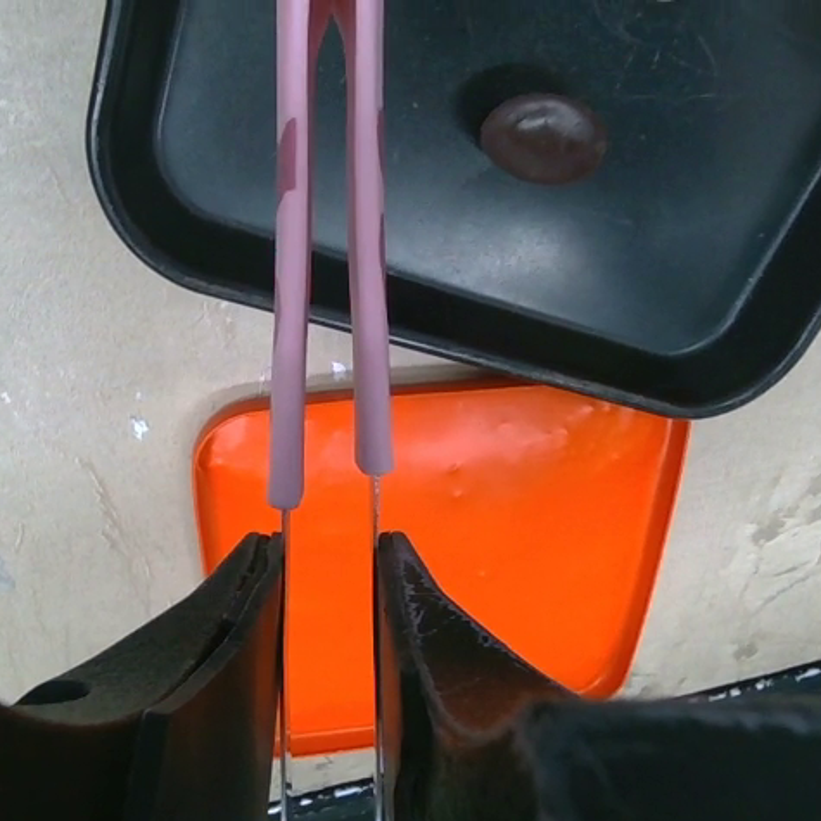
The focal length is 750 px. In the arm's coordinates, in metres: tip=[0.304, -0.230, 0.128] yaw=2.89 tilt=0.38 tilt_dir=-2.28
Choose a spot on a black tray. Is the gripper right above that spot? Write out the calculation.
Black tray: at (636, 286)
Going straight down, the gripper lands at: (285, 336)
Error right in the image: about 0.124 m
Error up in the image: about 0.012 m
Image right, in the arm's axes = (cos(yaw), sin(yaw)) = (cos(2.89), sin(2.89)) = (-0.969, 0.249)
Image up, in the arm's axes = (-sin(yaw), cos(yaw)) = (-0.249, -0.969)
Move = error right * image right + error up * image up = 0.124 * (-0.969, 0.249) + 0.012 * (-0.249, -0.969) = (-0.123, 0.019) m
New position = tip + move = (0.304, -0.230) + (-0.123, 0.019) = (0.181, -0.211) m
Length of the move = sqrt((-0.123)^2 + 0.019^2) = 0.124 m
Lined up (within 0.02 m)? 0.124 >= 0.02, so no
